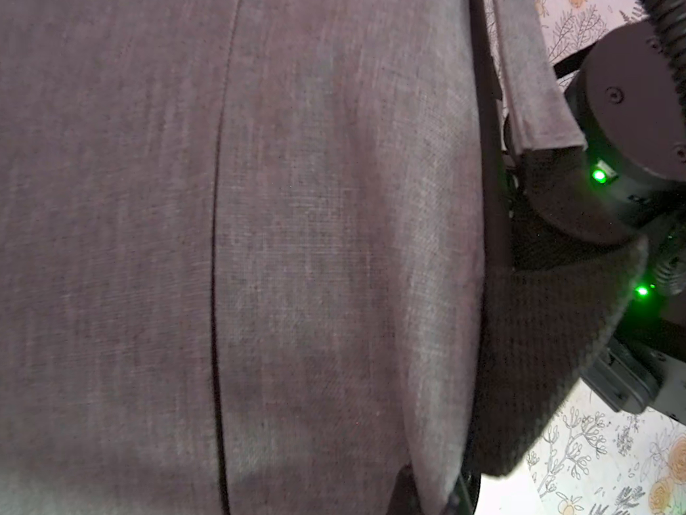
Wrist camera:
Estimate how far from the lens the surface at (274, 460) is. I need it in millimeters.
100mm
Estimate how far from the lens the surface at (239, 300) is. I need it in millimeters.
96mm
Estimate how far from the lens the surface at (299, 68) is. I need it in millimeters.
91mm
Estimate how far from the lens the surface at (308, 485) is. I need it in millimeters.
98mm
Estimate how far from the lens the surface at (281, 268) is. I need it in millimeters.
94mm
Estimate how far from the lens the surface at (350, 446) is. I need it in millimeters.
95mm
